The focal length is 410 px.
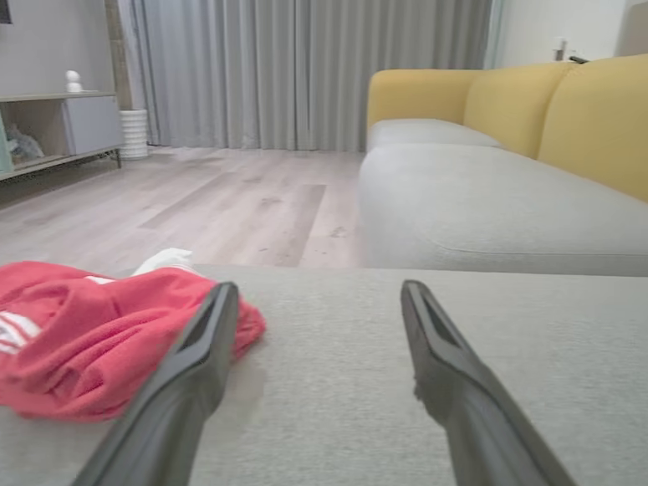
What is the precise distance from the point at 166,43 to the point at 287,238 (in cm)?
281.7

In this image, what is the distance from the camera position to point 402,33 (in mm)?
3369

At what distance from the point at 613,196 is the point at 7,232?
80.18 inches

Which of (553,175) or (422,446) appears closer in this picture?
(422,446)

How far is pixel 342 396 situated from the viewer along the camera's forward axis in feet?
0.841

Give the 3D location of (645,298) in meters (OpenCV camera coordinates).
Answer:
(0.309, 0.053, 0.388)

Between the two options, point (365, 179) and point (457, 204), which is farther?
point (365, 179)

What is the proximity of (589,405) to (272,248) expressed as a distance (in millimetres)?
1298

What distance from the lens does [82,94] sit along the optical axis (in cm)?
237.3

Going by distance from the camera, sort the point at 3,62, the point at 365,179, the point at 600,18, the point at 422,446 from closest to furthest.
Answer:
the point at 422,446
the point at 365,179
the point at 600,18
the point at 3,62

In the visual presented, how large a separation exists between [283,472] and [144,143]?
3.343 metres

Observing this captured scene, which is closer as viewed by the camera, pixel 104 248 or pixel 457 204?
pixel 457 204

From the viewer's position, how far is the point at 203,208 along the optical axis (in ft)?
6.391

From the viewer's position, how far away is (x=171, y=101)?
3659mm

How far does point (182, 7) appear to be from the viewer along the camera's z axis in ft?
11.191

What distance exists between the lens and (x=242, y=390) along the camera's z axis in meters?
0.263

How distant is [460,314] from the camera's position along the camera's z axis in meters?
0.354

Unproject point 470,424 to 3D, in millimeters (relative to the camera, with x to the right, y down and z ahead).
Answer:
(25, 31, 69)

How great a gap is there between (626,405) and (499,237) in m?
0.428

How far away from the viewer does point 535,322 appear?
34.0cm

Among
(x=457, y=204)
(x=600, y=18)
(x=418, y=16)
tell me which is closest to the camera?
(x=457, y=204)

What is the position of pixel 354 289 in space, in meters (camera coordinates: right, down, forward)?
(0.030, 0.047, 0.403)

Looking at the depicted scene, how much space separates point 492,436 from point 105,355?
0.710 ft
